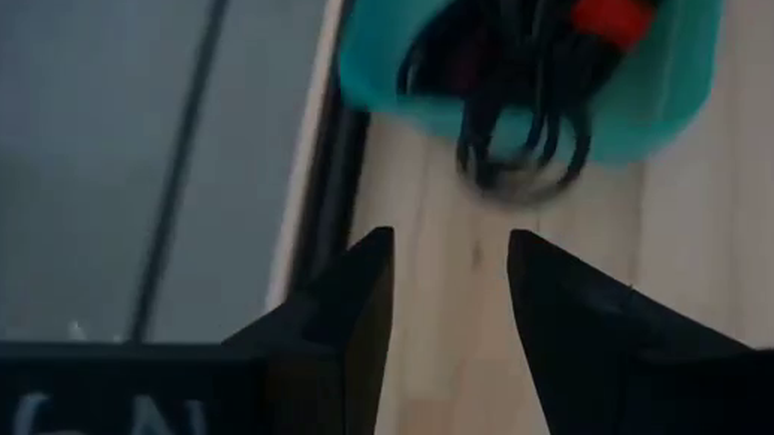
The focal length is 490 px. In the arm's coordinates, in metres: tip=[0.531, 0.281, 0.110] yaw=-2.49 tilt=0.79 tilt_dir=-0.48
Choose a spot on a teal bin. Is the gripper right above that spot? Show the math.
Teal bin: pixel (649, 100)
Spot straight below the gripper: (540, 296)
Gap right in the picture ≈ 0.051 m
Gap up in the picture ≈ 0.070 m
Picture right, in the arm's axes = (cos(yaw), sin(yaw)) = (cos(-2.49), sin(-2.49)) = (-0.795, -0.606)
Picture up, in the arm's axes = (-sin(yaw), cos(yaw)) = (0.606, -0.795)
Move = gap right * picture right + gap up * picture up = 0.051 * (-0.795, -0.606) + 0.070 * (0.606, -0.795) = (0.002, -0.087) m
Target = tip + move = (0.531, 0.281) + (0.002, -0.087) = (0.533, 0.194) m
Length of the move = sqrt(0.002^2 + (-0.087)^2) = 0.087 m
Lined up (within 0.02 m)? 0.087 >= 0.02, so no
